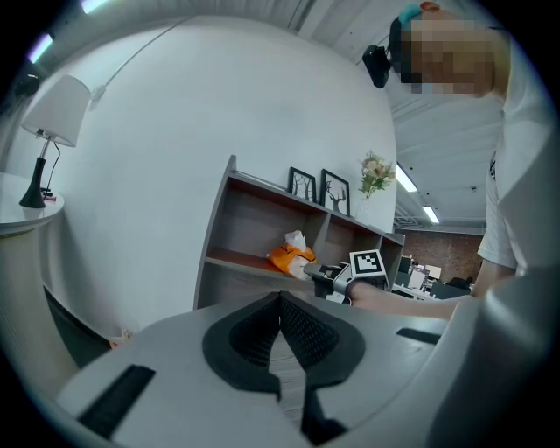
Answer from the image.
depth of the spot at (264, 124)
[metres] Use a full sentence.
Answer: In camera coordinates, the spot at (264, 124) has a depth of 0.474 meters.
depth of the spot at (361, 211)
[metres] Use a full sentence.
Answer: In camera coordinates, the spot at (361, 211) has a depth of 0.526 meters.
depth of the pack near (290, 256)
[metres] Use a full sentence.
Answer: In camera coordinates, the pack near (290, 256) has a depth of 0.375 meters.
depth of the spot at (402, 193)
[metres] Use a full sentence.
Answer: In camera coordinates, the spot at (402, 193) has a depth of 2.437 meters.
